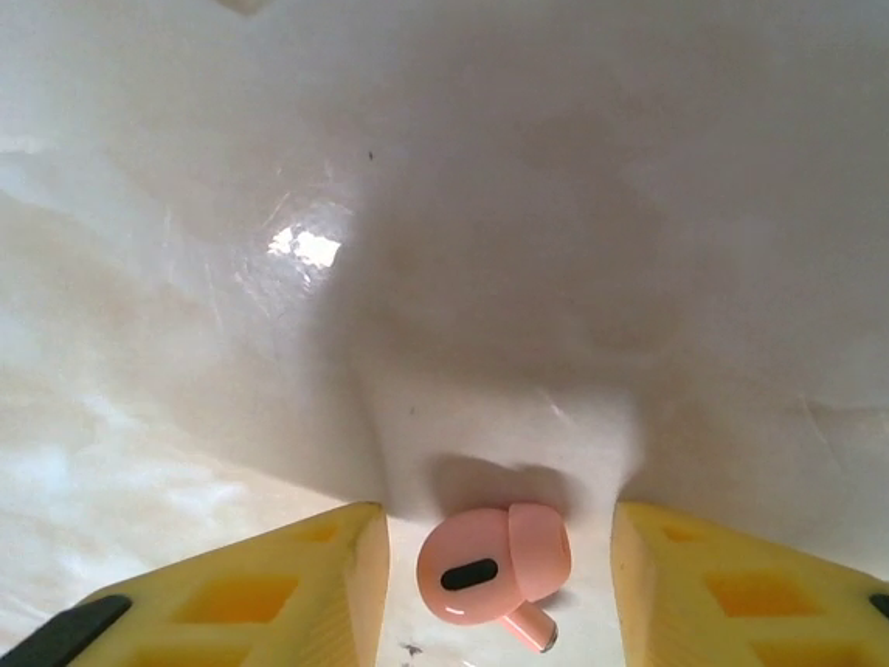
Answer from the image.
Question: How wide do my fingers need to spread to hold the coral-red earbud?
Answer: About 0.021 m.

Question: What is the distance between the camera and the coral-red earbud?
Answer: Depth: 0.083 m.

